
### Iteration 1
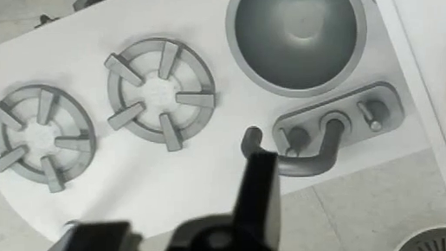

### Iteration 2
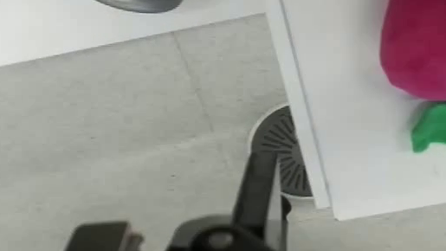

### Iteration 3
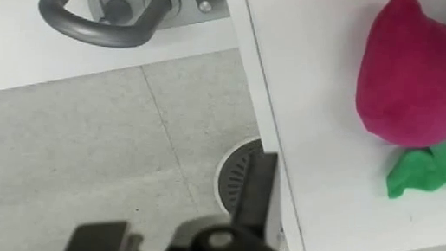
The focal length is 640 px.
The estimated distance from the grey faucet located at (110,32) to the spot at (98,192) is 83.2cm.
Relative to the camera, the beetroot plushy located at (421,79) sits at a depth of 26.8cm.
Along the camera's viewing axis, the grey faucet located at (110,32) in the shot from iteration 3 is 56.1cm out.
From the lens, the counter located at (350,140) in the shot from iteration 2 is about 33.9cm away.
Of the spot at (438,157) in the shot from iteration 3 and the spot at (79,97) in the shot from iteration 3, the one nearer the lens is the spot at (438,157) in the shot from iteration 3.
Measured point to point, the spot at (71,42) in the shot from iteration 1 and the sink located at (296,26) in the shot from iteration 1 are 26.8cm apart.
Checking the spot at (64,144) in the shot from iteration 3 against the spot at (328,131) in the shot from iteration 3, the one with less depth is the spot at (328,131) in the shot from iteration 3.
